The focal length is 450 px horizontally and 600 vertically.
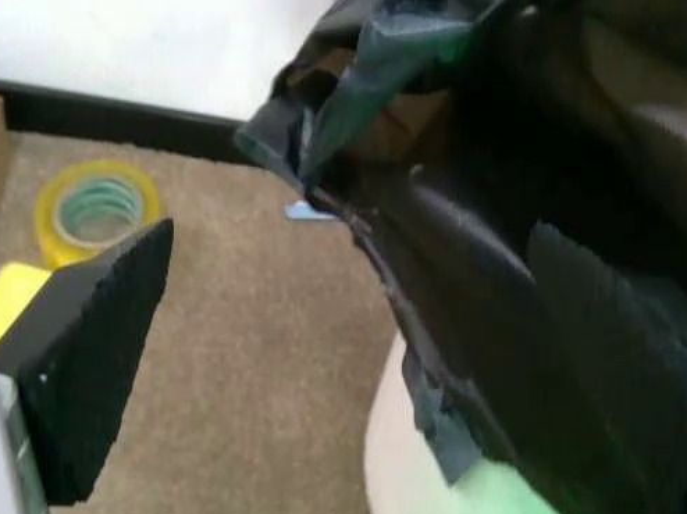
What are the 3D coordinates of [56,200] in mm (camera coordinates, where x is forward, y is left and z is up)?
(447, 299, 44)

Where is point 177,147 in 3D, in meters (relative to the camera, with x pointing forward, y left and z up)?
(0.582, 0.220, 0.108)

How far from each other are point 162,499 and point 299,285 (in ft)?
0.762

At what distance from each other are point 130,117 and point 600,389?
57.7 centimetres

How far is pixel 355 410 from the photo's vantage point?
46.9 cm

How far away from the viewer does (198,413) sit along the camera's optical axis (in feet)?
1.372

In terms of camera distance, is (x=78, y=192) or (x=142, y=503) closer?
(x=142, y=503)

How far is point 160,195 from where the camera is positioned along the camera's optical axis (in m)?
0.544

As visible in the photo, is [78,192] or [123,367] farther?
[78,192]

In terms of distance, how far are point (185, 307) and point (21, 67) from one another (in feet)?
0.982

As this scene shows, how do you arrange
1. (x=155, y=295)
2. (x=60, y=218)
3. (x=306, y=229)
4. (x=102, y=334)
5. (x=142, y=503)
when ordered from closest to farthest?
(x=102, y=334) → (x=155, y=295) → (x=142, y=503) → (x=60, y=218) → (x=306, y=229)

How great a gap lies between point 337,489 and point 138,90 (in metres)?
0.419

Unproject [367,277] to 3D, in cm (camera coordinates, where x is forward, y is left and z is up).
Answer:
(56.7, -3.1, -1.9)

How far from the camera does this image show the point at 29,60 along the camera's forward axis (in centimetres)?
49.8

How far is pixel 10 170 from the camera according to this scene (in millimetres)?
500

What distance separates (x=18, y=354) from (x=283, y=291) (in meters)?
0.456

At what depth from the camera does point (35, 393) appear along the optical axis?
0.217ft

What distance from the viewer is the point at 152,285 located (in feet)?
0.350

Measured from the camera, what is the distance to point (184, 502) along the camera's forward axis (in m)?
0.368

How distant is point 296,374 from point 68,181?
29.2 cm

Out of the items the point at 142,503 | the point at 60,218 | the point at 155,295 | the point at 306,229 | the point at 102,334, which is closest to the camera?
the point at 102,334

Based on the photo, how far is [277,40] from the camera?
1.731 ft

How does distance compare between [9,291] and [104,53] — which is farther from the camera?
[104,53]
